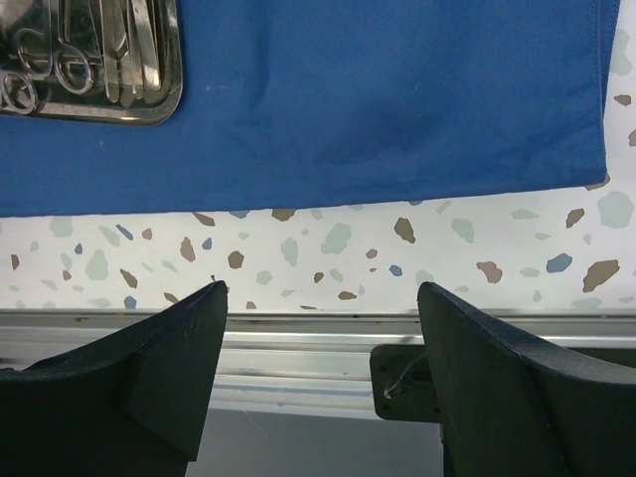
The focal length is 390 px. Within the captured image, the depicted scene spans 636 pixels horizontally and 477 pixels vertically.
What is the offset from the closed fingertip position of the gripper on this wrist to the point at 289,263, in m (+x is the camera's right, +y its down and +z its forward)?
(-0.025, -0.004, 0.138)

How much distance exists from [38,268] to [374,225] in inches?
11.78

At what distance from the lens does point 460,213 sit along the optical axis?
0.807ft

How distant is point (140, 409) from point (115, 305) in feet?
0.990

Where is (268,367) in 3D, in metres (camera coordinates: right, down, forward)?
(-0.049, 0.104, 0.333)

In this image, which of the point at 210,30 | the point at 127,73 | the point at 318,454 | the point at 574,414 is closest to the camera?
the point at 574,414

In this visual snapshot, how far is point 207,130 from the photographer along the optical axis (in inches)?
9.65

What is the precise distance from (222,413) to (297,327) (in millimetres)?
137

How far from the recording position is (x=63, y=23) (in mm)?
236

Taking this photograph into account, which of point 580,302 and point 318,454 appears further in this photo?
point 318,454

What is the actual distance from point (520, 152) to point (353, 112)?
0.302ft

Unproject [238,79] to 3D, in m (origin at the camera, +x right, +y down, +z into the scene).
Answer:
(-0.051, -0.096, 0.227)

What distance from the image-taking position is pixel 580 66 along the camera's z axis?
18.7cm

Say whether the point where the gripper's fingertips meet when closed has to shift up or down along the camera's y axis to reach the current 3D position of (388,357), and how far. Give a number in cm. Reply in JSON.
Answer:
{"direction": "down", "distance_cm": 6.7}

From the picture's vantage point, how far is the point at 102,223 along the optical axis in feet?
1.000

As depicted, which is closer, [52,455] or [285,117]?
[52,455]

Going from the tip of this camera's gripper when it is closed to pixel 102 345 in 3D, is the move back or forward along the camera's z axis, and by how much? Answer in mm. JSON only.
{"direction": "back", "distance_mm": 64}

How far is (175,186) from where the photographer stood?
0.881 feet

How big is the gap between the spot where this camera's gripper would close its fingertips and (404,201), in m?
0.122

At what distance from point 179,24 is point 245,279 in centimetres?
17.4

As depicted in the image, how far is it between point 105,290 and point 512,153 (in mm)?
330

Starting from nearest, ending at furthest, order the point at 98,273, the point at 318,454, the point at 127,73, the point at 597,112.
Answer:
1. the point at 597,112
2. the point at 127,73
3. the point at 98,273
4. the point at 318,454

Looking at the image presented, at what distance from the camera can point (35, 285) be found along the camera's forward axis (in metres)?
0.351

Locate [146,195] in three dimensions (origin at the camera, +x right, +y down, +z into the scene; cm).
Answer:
(-12.8, -3.5, 27.7)

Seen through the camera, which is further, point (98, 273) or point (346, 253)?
point (98, 273)

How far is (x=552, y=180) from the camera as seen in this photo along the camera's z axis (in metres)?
0.198

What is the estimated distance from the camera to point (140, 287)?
32.6 cm
